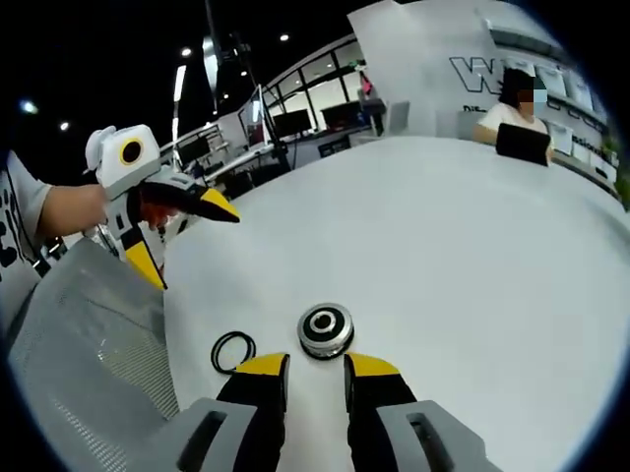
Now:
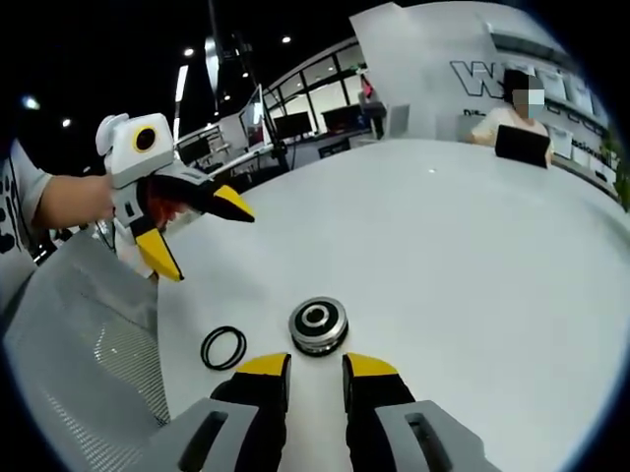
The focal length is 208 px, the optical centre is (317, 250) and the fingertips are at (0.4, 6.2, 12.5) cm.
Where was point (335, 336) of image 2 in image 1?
[341, 341]
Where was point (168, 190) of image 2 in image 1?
[159, 195]
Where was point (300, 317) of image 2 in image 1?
[308, 322]
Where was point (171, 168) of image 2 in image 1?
[159, 175]
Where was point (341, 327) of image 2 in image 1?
[347, 333]
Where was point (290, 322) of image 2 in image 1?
[299, 327]
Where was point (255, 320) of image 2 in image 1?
[261, 323]
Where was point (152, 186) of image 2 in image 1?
[143, 193]
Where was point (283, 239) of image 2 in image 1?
[286, 242]
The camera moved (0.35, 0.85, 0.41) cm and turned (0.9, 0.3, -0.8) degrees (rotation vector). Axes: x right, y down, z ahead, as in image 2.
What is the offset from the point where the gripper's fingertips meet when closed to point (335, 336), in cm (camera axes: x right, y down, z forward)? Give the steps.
Match in image 1: (341, 341)
Lens distortion: small
Without the rotation = (341, 341) rotated by (-0.9, -0.3, 0.8) degrees = (339, 345)
Parallax in y = 345 − 336 = 9 px, too small to triangulate
Depth by eye ≈ 12.9 cm
Right of the camera ≈ 1.2 cm
Down from the camera ≈ 5.7 cm
From the fingertips = (right, down, depth) − fingertips = (1.2, 5.7, 12.9) − (0.4, 6.2, 12.5) = (0.8, -0.5, 0.4) cm
Between the fingers? yes
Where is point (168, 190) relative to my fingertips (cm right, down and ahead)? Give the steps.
Match in image 1: (159, 195)
Lens distortion: too large to triangulate
Depth by eye ≈ 17.7 cm
Right of the camera ≈ -16.1 cm
Down from the camera ≈ -6.6 cm
From the fingertips = (right, down, depth) − fingertips = (-16.1, -6.6, 17.7) − (0.4, 6.2, 12.5) = (-16.5, -12.8, 5.2) cm
Between the fingers? no
